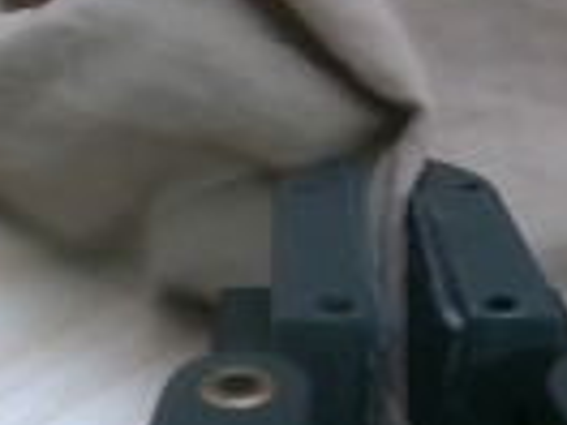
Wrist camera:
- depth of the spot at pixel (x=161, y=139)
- That's 10.6 centimetres.
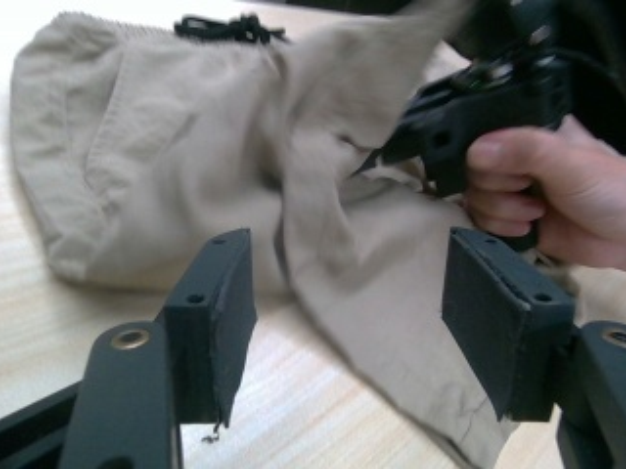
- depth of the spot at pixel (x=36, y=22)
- That's 29.0 centimetres.
